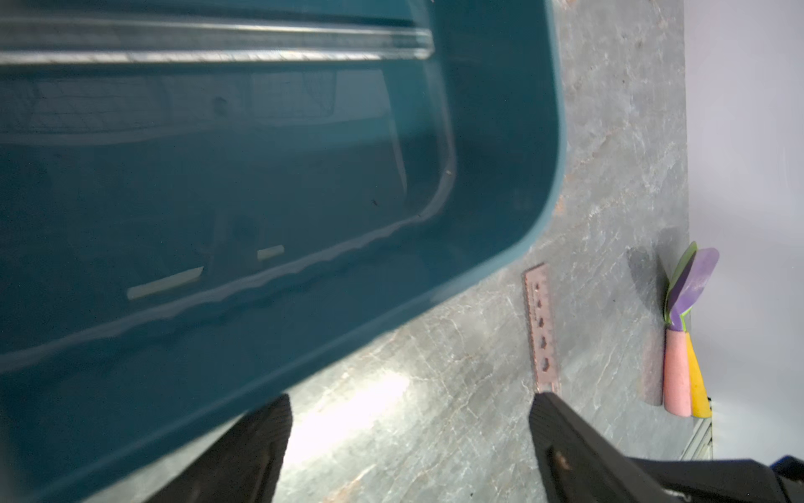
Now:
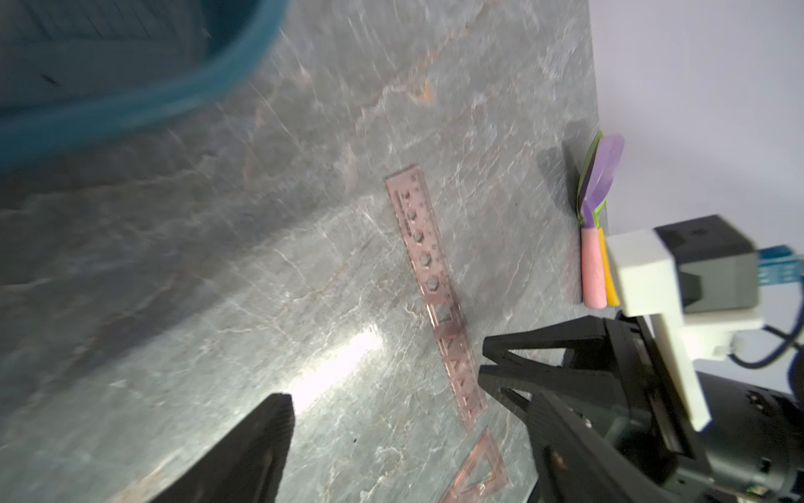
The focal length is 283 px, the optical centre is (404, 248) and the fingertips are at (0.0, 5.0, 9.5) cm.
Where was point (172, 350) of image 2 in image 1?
[385, 385]
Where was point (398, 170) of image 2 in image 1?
[533, 265]
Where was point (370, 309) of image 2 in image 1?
[499, 378]
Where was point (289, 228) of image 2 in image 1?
[462, 304]
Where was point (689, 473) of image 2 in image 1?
out of view
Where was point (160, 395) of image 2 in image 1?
[373, 419]
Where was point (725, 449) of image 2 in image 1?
out of view
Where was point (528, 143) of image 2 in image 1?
[628, 246]
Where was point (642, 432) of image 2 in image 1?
out of view
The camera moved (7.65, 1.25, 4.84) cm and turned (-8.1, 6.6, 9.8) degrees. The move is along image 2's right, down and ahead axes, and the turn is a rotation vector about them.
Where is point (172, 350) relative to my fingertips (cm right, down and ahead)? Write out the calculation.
Match in image 1: (385, 385)
Lens distortion: small
Corrected for the turn = (385, 385) rotated by (8.1, -6.6, -9.8) degrees = (373, 344)
Parallax in x = 373 − 172 = 201 px
Pixels from centre = 373 − 404 = -31 px
Depth = (focal length × move right − pixels from centre × move ahead) ÷ parallax = (283 × 7.65 − (-31) × 4.84) ÷ 201 = (2164.95 − (-150.04)) ÷ 201 = 2314.99 ÷ 201 = 11.5 cm
Right of the camera ≈ -9.5 cm
Down from the camera ≈ 3.9 cm
Offset = (right, down, depth) − fingertips = (-9.5, 3.9, 11.5) − (0.0, 5.0, 9.5) = (-9.5, -1.1, 2.0) cm
Between the fingers? no
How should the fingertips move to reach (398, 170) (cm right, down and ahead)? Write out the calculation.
Match in image 1: (533, 265)
Lens distortion: small
Corrected for the turn = (533, 265) rotated by (8.1, -6.6, -9.8) degrees = (494, 206)
Parallax in x = 494 − 398 = 96 px
Pixels from centre = 494 − 404 = 90 px
Depth = (focal length × move right − pixels from centre × move ahead) ÷ parallax = (283 × 7.65 − 90 × 4.84) ÷ 96 = (2164.95 − 435.6) ÷ 96 = 1729.35 ÷ 96 = 18.0 cm
Right of the camera ≈ -0.4 cm
Down from the camera ≈ -4.6 cm
Offset = (right, down, depth) − fingertips = (-0.4, -4.6, 18.0) − (0.0, 5.0, 9.5) = (-0.4, -9.6, 8.5) cm
Between the fingers? no
